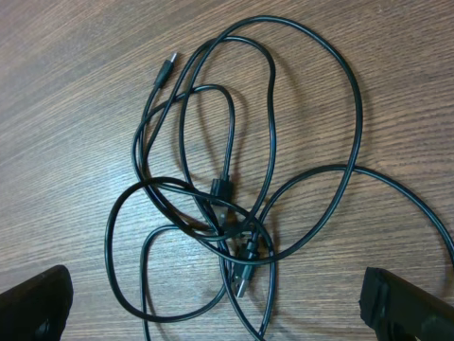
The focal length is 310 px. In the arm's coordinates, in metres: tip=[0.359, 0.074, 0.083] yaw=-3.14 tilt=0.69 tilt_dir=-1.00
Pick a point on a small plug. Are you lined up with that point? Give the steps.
Small plug: at (244, 271)
Where the gripper would land if lowered vertically: (284, 251)
Error right in the image ≈ -0.025 m
Error up in the image ≈ -0.013 m
Image right, in the arm's axes = (cos(yaw), sin(yaw)) = (cos(-3.14), sin(-3.14)) = (-1.000, -0.002)
Image up, in the arm's axes = (-sin(yaw), cos(yaw)) = (0.002, -1.000)
Move = error right × image right + error up × image up = -0.025 × (-1.000, -0.002) + (-0.013) × (0.002, -1.000) = (0.025, 0.013) m
Target = tip + move = (0.359, 0.074) + (0.025, 0.013) = (0.384, 0.087) m
Length of the move = √(0.025² + 0.013²) = 0.028 m
Lined up (within 0.02 m)? 0.028 ≥ 0.02, so no
